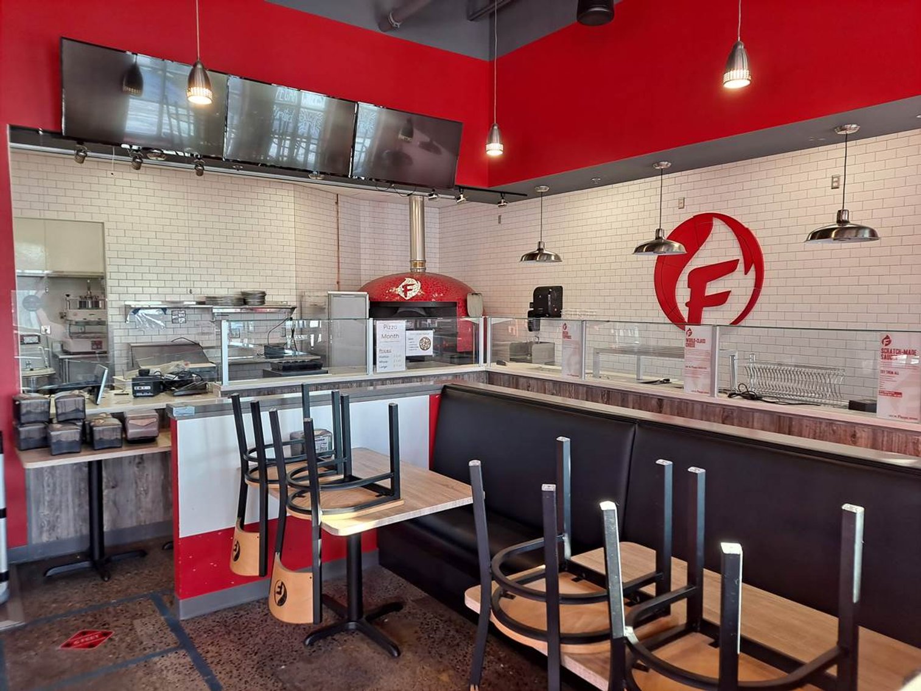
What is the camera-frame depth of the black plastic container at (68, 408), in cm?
410.4
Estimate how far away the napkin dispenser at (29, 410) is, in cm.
407.4
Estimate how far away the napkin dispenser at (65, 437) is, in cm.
392.1
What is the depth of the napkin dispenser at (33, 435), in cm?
404.6
